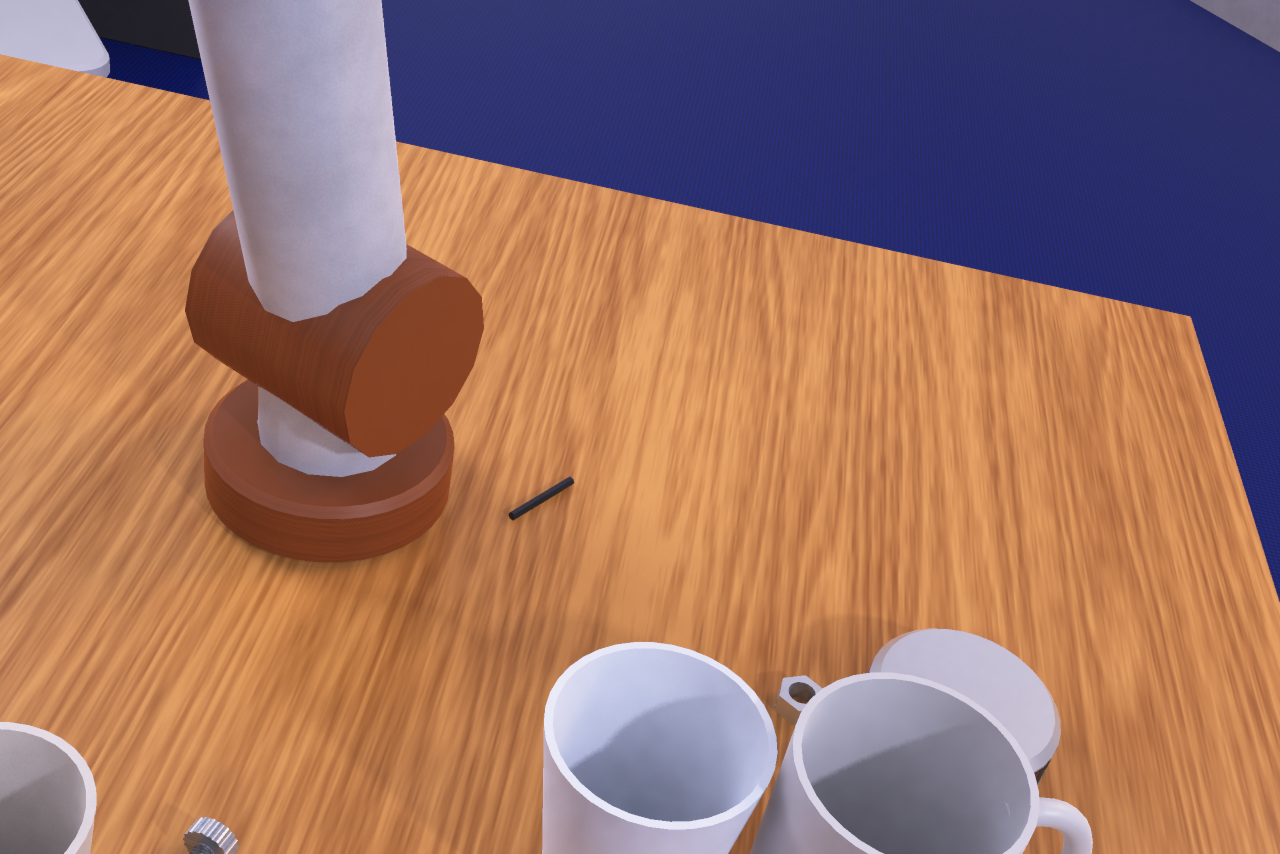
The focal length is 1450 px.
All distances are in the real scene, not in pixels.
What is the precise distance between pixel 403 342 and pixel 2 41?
57.83 inches

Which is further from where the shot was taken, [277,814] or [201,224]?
[201,224]

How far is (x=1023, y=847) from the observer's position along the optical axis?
466 millimetres

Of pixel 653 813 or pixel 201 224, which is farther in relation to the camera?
pixel 201 224

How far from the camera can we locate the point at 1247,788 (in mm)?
659

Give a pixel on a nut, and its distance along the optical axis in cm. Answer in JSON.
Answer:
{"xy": [797, 690], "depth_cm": 65.3}

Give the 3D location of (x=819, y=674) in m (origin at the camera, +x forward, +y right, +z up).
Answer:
(0.669, 0.083, -0.114)

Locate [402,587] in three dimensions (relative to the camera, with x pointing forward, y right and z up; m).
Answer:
(0.667, -0.109, -0.074)

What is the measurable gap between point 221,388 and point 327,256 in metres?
0.205

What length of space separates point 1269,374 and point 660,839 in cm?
244.1

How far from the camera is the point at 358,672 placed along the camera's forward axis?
2.046 feet

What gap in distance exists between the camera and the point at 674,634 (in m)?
0.673

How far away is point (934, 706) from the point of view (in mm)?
520

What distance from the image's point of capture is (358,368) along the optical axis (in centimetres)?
59.7

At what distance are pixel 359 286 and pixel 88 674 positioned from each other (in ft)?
0.641

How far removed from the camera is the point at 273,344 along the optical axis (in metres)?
0.616

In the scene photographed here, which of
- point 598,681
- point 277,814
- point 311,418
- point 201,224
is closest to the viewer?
point 598,681

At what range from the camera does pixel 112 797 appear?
21.86 inches
